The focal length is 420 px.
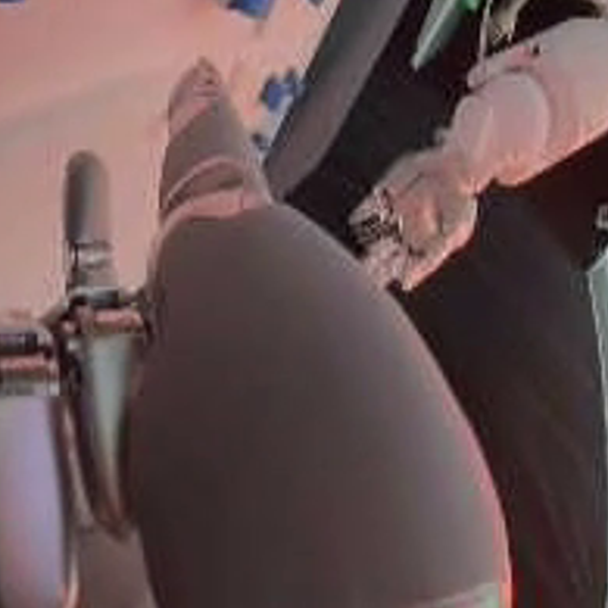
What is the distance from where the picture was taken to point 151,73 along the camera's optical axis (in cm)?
19.5

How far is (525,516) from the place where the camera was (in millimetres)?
1399

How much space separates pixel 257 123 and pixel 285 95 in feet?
0.155

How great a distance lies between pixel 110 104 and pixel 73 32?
0.158 feet

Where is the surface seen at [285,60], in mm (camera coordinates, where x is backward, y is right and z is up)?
(-345, -10, 169)

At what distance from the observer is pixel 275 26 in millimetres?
286

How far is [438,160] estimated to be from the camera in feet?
1.350

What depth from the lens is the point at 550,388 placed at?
5.931ft

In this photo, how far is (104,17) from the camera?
0.470 ft

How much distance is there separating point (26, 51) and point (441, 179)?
0.370 metres

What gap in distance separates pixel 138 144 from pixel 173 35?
5.9cm

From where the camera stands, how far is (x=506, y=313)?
185.6 cm

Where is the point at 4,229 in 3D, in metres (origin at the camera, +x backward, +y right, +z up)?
(-0.162, -0.140, 0.028)

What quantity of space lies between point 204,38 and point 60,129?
3.96 inches

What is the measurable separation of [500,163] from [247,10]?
1.012 feet

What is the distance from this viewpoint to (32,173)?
159mm

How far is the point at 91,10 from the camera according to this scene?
0.135 meters

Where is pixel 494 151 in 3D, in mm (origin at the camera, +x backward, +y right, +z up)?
(-396, 193, 115)
